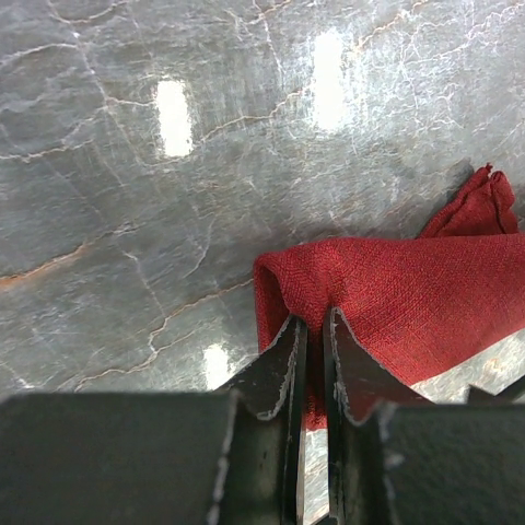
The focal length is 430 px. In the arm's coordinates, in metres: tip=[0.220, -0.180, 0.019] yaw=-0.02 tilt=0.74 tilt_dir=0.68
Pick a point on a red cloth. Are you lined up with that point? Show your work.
Red cloth: pixel (430, 300)
Going straight down, the gripper lands at: (294, 300)
Error right in the image: about 0.043 m
Error up in the image: about -0.001 m
Image right, in the arm's axes = (cos(yaw), sin(yaw)) = (cos(-0.02), sin(-0.02)) = (1.000, -0.020)
Image up, in the arm's axes = (-sin(yaw), cos(yaw)) = (0.020, 1.000)
Move = error right * image right + error up * image up = 0.043 * (1.000, -0.020) + (-0.001) * (0.020, 1.000) = (0.043, -0.002) m
New position = tip + move = (0.220, -0.180) + (0.043, -0.002) = (0.263, -0.182) m
Length of the move = sqrt(0.043^2 + (-0.002)^2) = 0.043 m
Lined up (within 0.02 m)? 0.043 >= 0.02, so no
